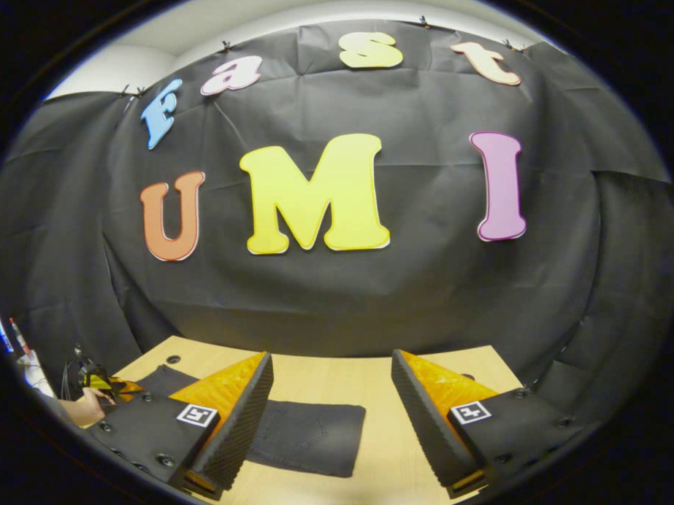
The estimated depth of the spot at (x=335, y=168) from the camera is 58.5 cm.
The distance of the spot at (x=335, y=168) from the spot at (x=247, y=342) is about 68.7 cm.
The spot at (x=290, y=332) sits 68.8 cm from the camera.
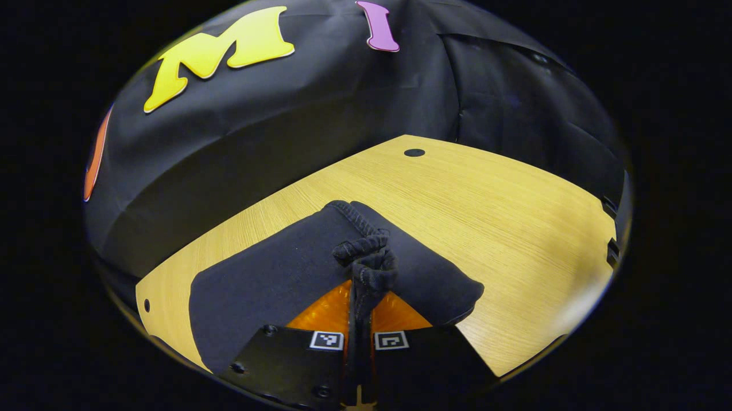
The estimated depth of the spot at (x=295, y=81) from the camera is 25.9 cm.
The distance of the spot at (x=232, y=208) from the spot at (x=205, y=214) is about 6.5 cm.
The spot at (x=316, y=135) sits 35.8 cm from the camera.
